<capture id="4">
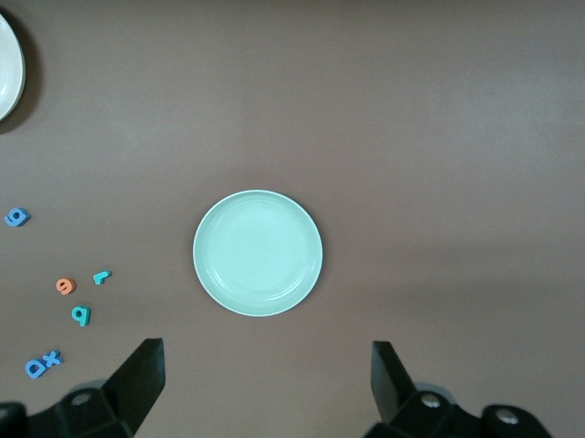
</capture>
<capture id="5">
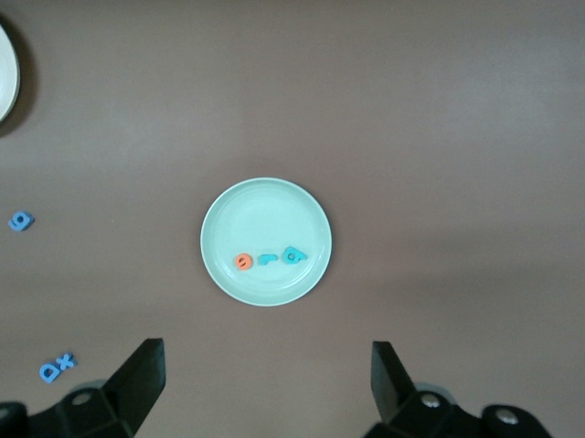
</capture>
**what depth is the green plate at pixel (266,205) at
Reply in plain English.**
The estimated depth of the green plate at pixel (266,205) from the camera is 21.5 inches.

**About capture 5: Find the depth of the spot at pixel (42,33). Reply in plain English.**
The z-distance from the camera to the spot at pixel (42,33) is 20.6 inches.

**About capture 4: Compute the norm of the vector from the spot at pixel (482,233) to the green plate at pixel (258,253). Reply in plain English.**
A straight line from the spot at pixel (482,233) to the green plate at pixel (258,253) would be 13.9 inches long.

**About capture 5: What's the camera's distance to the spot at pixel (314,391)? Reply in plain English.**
The spot at pixel (314,391) sits 23.3 inches from the camera.

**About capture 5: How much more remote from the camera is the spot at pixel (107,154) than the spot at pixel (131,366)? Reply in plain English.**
Taking the spot at pixel (131,366) as the reference, the spot at pixel (107,154) is farther away by 16.5 inches.

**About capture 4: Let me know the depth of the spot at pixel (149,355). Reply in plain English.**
The spot at pixel (149,355) lies at roughly 5.3 inches from the camera.

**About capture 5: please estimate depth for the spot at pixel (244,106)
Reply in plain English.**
The camera sees the spot at pixel (244,106) at a depth of 20.9 inches.

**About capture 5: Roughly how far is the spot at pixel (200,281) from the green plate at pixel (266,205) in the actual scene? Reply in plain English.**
The straight-line distance between the spot at pixel (200,281) and the green plate at pixel (266,205) is 6.5 inches.

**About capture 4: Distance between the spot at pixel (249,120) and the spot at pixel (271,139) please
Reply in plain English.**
The distance separating the spot at pixel (249,120) and the spot at pixel (271,139) is roughly 1.7 inches.

